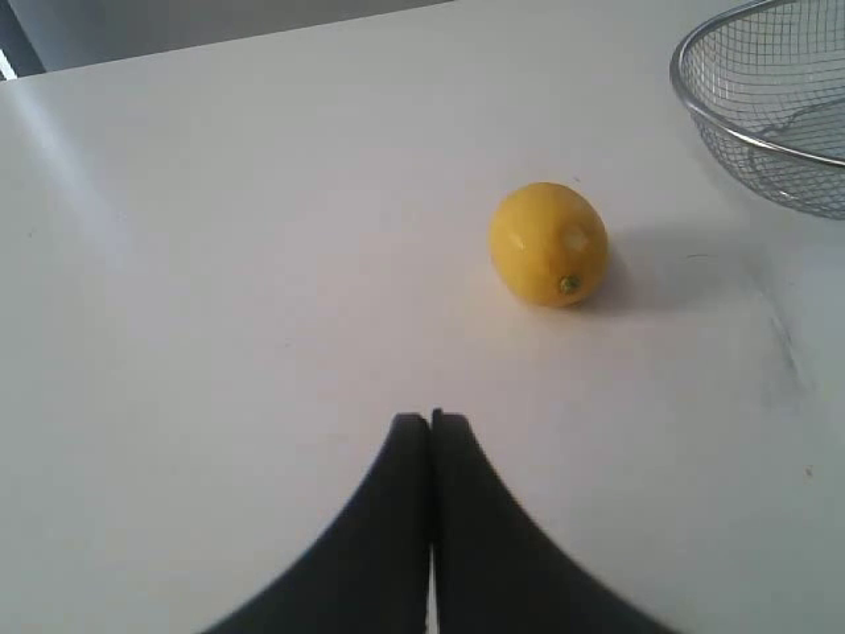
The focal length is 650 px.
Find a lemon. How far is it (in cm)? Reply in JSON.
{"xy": [551, 243], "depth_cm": 28.2}
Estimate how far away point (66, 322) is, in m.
0.352
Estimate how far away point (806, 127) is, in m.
0.400
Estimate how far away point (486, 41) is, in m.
0.568
